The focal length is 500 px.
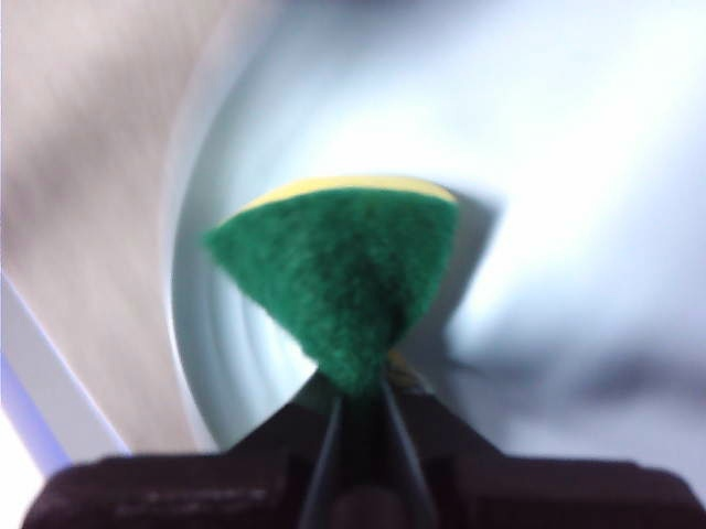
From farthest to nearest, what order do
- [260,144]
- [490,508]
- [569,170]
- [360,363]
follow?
[260,144] → [569,170] → [360,363] → [490,508]

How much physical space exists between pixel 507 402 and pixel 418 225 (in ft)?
0.26

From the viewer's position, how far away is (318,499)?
0.285 feet

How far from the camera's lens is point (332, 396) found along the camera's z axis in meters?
0.14

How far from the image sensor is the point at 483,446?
4.13 inches

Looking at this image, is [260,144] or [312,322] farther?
[260,144]

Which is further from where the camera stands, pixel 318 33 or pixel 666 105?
pixel 318 33

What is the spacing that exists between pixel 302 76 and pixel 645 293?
0.14m

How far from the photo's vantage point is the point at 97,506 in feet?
0.17

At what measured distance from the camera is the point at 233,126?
0.20m

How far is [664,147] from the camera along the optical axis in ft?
0.51

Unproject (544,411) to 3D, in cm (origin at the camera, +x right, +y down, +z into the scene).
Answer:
(6.6, 5.4, 18.0)

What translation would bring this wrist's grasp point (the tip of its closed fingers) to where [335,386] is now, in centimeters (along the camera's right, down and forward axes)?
(-0.7, 1.0, 1.2)

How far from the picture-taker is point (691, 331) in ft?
0.53

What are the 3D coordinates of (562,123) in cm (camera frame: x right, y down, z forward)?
(6.7, -4.7, 16.8)

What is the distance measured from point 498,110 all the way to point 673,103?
5.3cm

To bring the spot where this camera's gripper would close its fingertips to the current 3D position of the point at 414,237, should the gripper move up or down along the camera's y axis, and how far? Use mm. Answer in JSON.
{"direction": "up", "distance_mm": 34}

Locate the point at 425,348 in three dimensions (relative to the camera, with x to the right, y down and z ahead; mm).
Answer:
(24, 33, 191)

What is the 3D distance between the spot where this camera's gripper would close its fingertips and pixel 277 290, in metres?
0.04

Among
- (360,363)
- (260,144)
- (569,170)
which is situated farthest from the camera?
(260,144)

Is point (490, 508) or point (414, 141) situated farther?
point (414, 141)

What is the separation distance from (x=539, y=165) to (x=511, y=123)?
18 millimetres

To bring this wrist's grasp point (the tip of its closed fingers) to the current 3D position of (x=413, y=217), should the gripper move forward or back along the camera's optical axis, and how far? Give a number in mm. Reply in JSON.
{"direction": "forward", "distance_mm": 32}

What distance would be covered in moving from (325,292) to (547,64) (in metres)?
0.10

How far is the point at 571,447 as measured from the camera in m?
0.08

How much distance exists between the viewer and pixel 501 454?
0.09 meters
